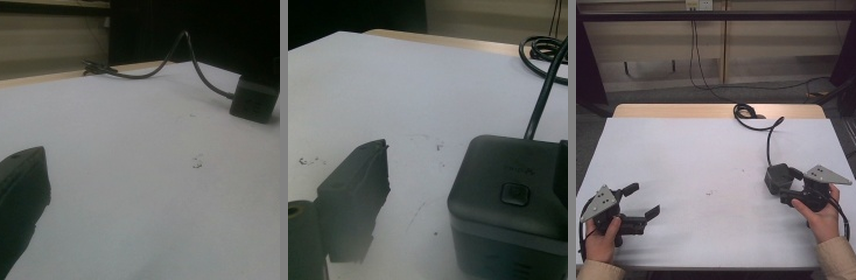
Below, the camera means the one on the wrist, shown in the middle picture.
Input: what is distance between the square button at x=516, y=191 and the point at x=328, y=210
A rough figure will do.
Output: 3 inches
Input: camera-to-point at x=490, y=34 minus camera-to-point at x=531, y=195? A rough figure will do.
Output: 52 inches
Input: How far is the square button at x=516, y=191 from where the picture was taken? A rough figure will do.
Output: 4 inches
Input: Please report the distance between the lens and the point at x=539, y=15. A rough figure will do.
Output: 49 inches
Input: The point at x=466, y=188 nearer to the lens than the point at x=328, y=210? Return a boolean.
Output: false
Input: What is the depth value of the point at x=503, y=167? A rough figure will do.
Output: 5 inches
Input: What's the straight distance from the point at x=542, y=121 over to the point at x=503, y=167? A rough figure will do.
Output: 6 inches
Input: The point at x=539, y=15 from the point at x=466, y=188, distance? A rough figure will do.
Output: 55 inches
